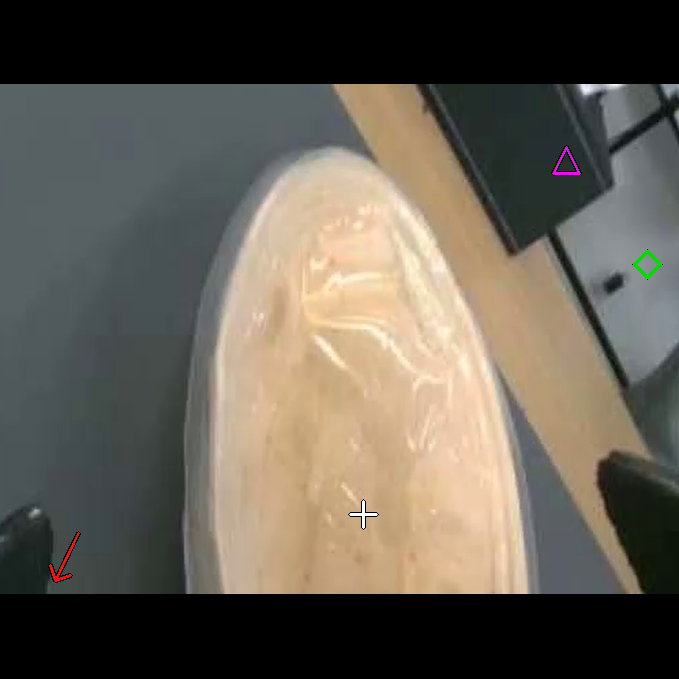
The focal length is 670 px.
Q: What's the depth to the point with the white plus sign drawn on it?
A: Approx. 0.263 meters
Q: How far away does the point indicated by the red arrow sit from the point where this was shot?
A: Approx. 0.187 meters
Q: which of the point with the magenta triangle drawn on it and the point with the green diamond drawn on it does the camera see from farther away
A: The point with the green diamond drawn on it
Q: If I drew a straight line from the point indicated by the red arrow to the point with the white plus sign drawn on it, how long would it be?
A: Approx. 0.121 meters
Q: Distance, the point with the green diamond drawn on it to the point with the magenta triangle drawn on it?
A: Approx. 2.578 meters
